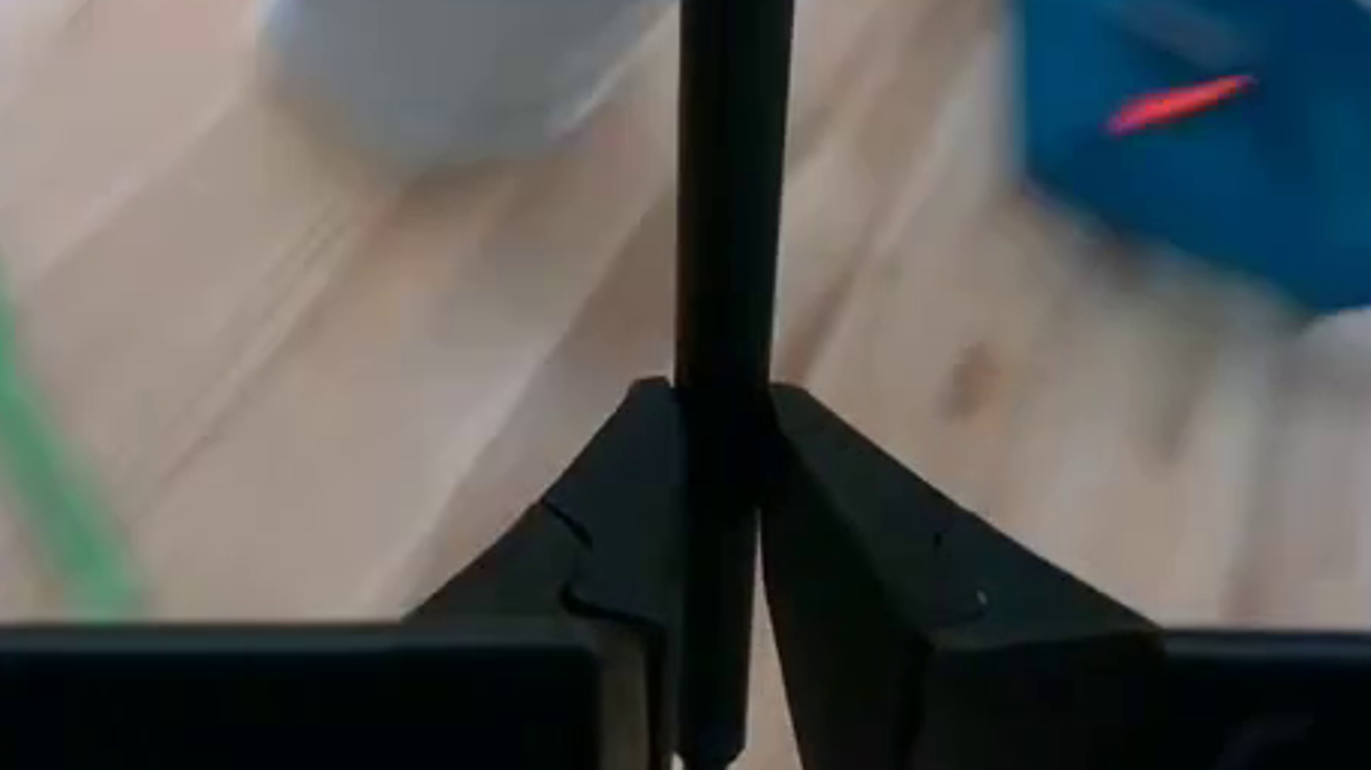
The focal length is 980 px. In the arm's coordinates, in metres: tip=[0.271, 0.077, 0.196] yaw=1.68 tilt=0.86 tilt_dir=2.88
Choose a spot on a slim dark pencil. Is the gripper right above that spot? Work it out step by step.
Slim dark pencil: pixel (738, 73)
Going straight down, the gripper lands at: (398, 611)
Error right in the image: about -0.015 m (measured in the arm's xy plane; from this camera angle, the point appears right of the landing spot)
Error up in the image: about 0.024 m
Image right, in the arm's axes = (cos(yaw), sin(yaw)) = (cos(1.68), sin(1.68)) = (-0.109, 0.994)
Image up, in the arm's axes = (-sin(yaw), cos(yaw)) = (-0.994, -0.109)
Move = error right * image right + error up * image up = -0.015 * (-0.109, 0.994) + 0.024 * (-0.994, -0.109) = (-0.022, -0.018) m
Goal = tip + move = (0.271, 0.077) + (-0.022, -0.018) = (0.249, 0.059) m
Distance to move = sqrt((-0.022)^2 + (-0.018)^2) = 0.028 m
Lined up (within 0.02 m)? 0.028 >= 0.02, so no
